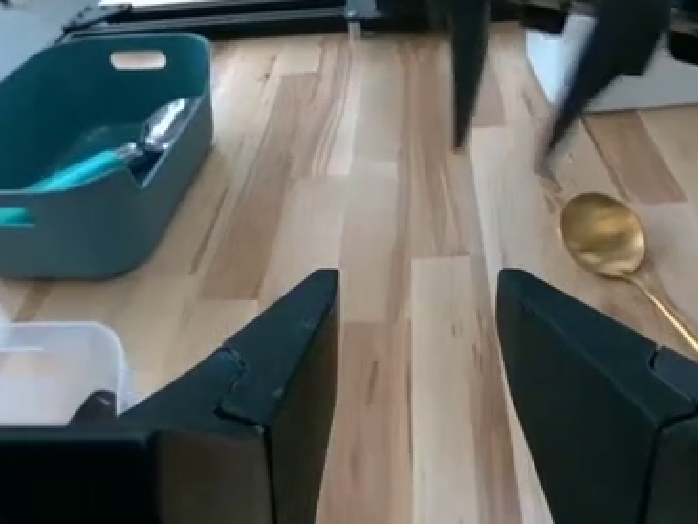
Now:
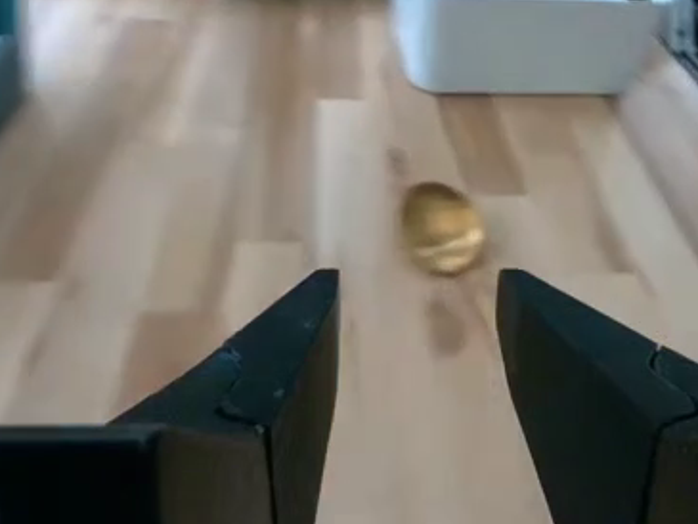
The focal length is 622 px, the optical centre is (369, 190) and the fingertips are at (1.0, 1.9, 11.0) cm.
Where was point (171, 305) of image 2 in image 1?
[361, 316]
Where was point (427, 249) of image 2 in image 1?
[590, 256]
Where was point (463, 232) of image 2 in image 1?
[625, 238]
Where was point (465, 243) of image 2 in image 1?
[629, 249]
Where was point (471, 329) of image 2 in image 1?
[646, 329]
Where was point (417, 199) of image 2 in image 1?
[575, 212]
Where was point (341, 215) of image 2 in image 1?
[503, 230]
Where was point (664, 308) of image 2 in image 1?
out of view
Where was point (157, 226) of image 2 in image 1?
[338, 249]
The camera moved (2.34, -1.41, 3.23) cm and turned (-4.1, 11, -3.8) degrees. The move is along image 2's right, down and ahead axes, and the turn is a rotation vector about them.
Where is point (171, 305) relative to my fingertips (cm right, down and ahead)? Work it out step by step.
Same point in image 1: (361, 316)
Lens distortion: small
With the camera's turn undone = (361, 316) rotated by (4.1, -11, 3.8) degrees = (234, 268)
Parallax in x = 234 − 171 = 63 px
Pixels from centre = 234 − 369 = -135 px
Depth = (focal length × move right − pixels from centre × move ahead) ÷ parallax = (622 × 2.34 − (-135) × 3.23) ÷ 63 = (1455.48 − (-436.05)) ÷ 63 = 1891.53 ÷ 63 = 30.0 cm
Right of the camera = (x − centre x) × depth ÷ focal length = (171 − 369) × 30.0 ÷ 622 = -9.5 cm
Down from the camera = (y − centre y) × depth ÷ focal length = (305 − 190) × 30.0 ÷ 622 = 5.5 cm
Offset = (right, down, depth) − fingertips = (-9.5, 5.5, 30.0) − (1.0, 1.9, 11.0) = (-10.5, 3.6, 19.0) cm
Would the fingertips close on that exact spot? no
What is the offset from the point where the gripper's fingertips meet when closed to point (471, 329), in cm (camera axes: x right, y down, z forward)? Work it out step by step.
Same point in image 1: (646, 329)
Lens distortion: small
With the camera's turn undone = (646, 329) rotated by (4.1, -11, 3.8) degrees = (503, 289)
Parallax in y = 289 − 329 = -40 px
Pixels from centre = 289 − 190 = 99 px
Depth = (focal length × move down − pixels from centre × move ahead) ÷ parallax = (622 × (-1.41) − 99 × 3.23) ÷ (-40) = (-877.02 − 319.77) ÷ (-40) = -1196.79 ÷ (-40) = 29.9 cm
Right of the camera = (x − centre x) × depth ÷ focal length = (471 − 369) × 29.9 ÷ 622 = 4.9 cm
Down from the camera = (y − centre y) × depth ÷ focal length = (329 − 190) × 29.9 ÷ 622 = 6.7 cm
Offset = (right, down, depth) − fingertips = (4.9, 6.7, 29.9) − (1.0, 1.9, 11.0) = (3.9, 4.8, 18.9) cm
Would the fingertips close on that exact spot? no
